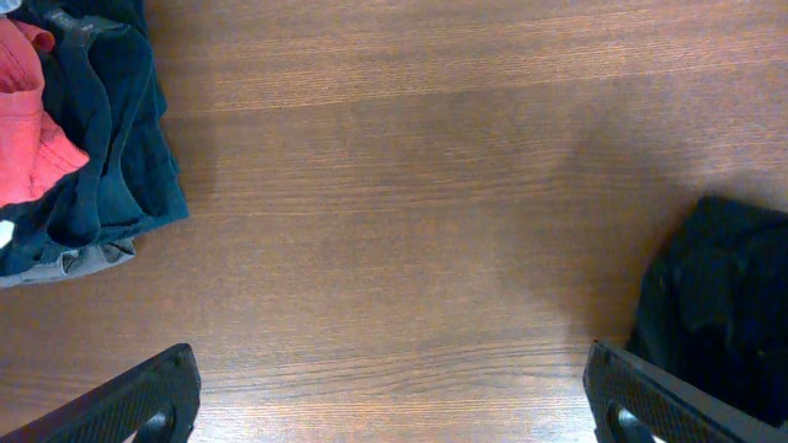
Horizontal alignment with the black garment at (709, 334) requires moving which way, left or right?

right

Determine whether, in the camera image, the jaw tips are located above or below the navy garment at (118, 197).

below

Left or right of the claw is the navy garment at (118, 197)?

left

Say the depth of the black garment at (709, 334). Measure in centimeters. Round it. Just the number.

33

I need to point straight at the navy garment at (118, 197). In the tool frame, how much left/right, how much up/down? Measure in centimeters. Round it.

left 22 and down 5

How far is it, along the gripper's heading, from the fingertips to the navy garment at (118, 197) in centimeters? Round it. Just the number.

23

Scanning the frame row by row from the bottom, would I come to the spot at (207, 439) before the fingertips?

yes

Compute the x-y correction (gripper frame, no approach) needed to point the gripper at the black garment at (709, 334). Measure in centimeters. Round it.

right 27 and down 16

